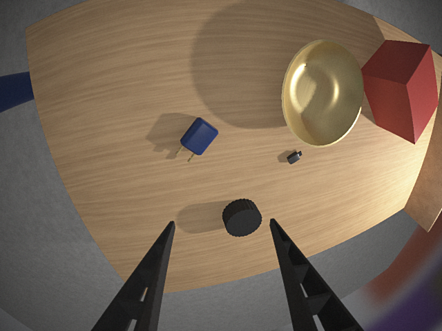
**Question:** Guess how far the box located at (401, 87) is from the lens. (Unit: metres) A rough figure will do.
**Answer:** 0.19 metres

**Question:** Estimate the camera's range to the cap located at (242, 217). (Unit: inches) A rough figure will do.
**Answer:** 12 inches

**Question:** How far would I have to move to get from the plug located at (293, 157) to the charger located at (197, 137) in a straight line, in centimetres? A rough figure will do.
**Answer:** 15 centimetres

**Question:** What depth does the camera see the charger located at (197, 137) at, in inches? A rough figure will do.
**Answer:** 9 inches

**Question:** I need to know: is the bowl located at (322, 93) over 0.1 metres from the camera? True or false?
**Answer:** True

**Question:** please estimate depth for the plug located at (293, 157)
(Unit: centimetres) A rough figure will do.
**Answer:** 30 centimetres

